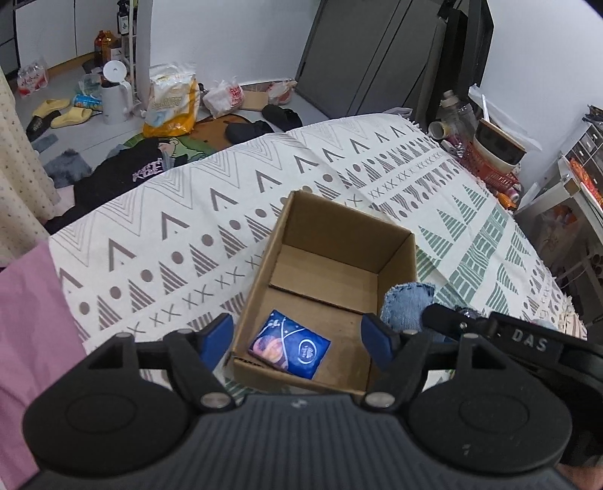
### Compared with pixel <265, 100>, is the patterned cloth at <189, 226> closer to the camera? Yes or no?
yes

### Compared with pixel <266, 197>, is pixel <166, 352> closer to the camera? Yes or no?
yes

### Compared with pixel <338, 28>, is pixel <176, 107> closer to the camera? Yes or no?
yes

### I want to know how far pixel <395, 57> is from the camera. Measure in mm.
about 1020 mm

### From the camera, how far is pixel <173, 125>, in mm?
about 1019 mm

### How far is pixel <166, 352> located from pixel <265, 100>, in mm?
about 1501 mm

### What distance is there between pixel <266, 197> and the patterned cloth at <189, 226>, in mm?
about 124 mm

